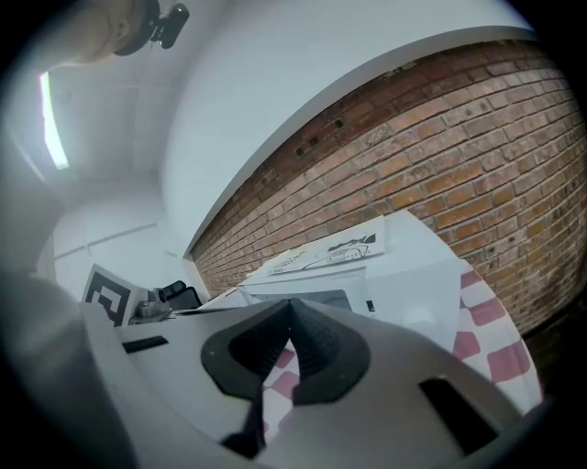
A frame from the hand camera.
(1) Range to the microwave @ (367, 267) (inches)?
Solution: 5.9 inches.
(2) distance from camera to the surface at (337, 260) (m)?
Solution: 0.190 metres.
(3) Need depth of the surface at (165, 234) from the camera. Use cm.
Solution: 184.3 centimetres.
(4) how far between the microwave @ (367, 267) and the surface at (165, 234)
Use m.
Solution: 2.766 metres.
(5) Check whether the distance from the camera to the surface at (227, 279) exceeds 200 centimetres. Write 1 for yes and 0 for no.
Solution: 0
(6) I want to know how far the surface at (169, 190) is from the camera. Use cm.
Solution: 143.1 centimetres.
